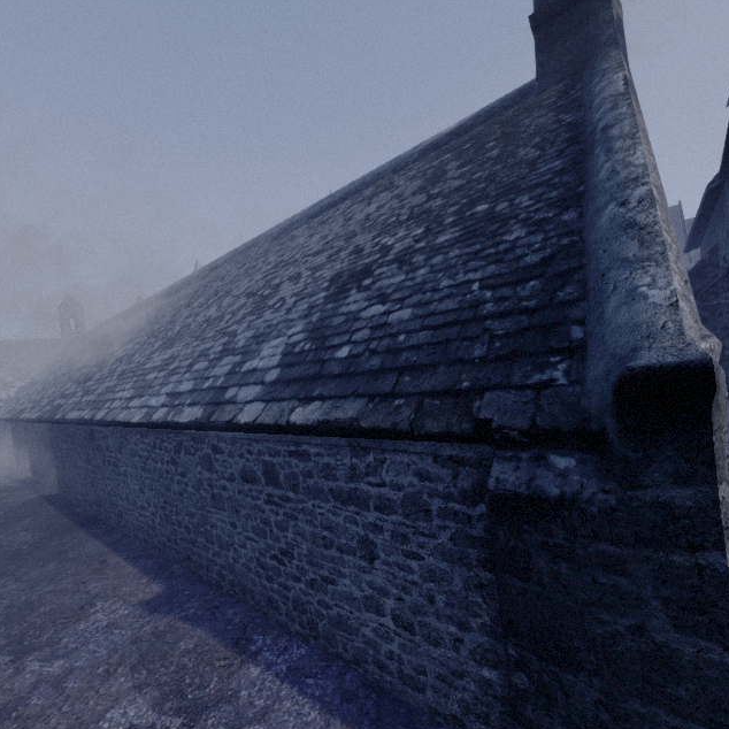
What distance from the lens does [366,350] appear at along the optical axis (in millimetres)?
4398

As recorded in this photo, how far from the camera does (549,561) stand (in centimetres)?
235

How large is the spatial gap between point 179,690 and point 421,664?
2885 millimetres

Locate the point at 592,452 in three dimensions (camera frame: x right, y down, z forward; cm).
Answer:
(142, 55, 229)

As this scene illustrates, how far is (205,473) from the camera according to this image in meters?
6.08

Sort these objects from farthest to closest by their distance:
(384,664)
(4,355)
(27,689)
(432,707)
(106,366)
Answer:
(4,355), (106,366), (27,689), (384,664), (432,707)

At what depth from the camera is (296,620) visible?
4824mm

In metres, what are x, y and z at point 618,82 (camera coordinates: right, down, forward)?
(3.51, -3.91, 5.09)

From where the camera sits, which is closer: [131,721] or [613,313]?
[613,313]

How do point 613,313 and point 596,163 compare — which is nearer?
point 613,313

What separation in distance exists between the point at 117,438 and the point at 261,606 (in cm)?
589

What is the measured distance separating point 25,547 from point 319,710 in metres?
9.56

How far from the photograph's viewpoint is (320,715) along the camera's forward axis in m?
3.70

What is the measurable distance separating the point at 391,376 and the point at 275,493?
2.40 m

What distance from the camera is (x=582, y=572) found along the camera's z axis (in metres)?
2.21

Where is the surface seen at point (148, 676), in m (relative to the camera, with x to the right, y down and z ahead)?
(-2.63, 3.81, 4.49)

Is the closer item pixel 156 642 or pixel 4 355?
pixel 156 642

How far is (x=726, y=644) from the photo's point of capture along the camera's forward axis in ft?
6.10

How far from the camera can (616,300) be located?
254cm

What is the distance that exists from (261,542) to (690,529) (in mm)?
4826

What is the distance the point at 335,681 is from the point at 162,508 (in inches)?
199

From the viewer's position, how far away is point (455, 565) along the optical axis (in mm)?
3208

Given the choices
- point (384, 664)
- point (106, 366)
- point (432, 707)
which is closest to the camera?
point (432, 707)
